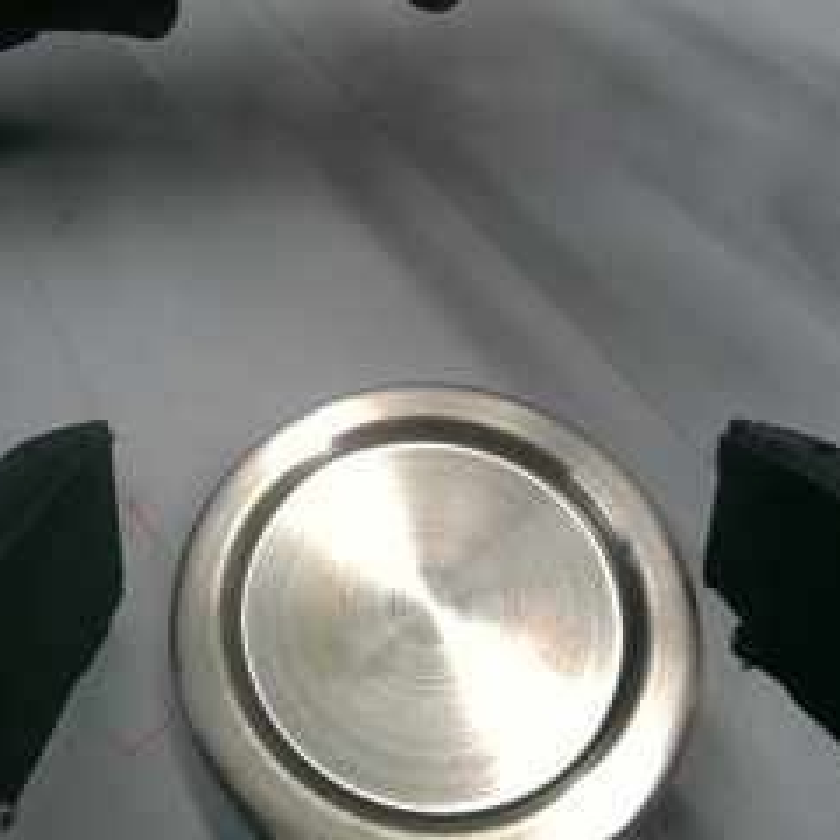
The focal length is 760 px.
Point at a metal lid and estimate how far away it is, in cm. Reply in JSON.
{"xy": [435, 617], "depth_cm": 10.4}
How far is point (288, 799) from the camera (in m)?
0.092
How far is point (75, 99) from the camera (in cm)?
20.1
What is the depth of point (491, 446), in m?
0.117
